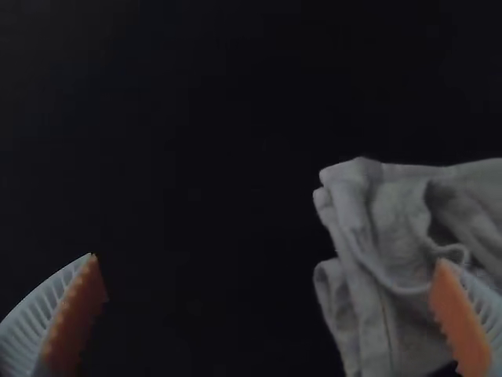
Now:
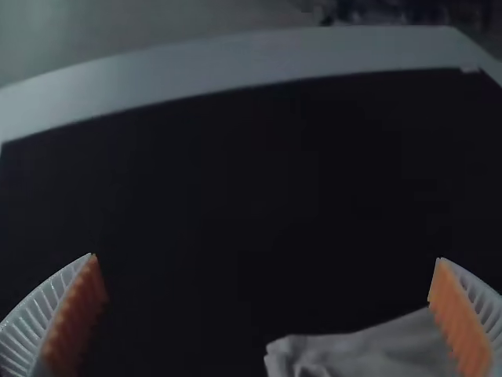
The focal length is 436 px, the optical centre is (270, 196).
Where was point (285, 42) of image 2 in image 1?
out of view
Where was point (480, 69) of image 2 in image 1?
out of view
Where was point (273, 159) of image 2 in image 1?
out of view
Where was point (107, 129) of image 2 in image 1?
out of view
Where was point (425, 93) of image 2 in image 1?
out of view
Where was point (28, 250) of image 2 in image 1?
out of view
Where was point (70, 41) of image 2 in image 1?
out of view
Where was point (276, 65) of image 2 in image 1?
out of view
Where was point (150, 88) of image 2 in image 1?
out of view
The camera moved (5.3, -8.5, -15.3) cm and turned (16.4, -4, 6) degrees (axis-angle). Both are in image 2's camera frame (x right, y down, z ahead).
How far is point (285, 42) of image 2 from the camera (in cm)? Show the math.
Same point in image 1: out of view, so can't triangulate
Depth ≈ 86.1 cm
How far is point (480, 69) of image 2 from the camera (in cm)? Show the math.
Same point in image 1: out of view, so can't triangulate
Depth ≈ 85.5 cm
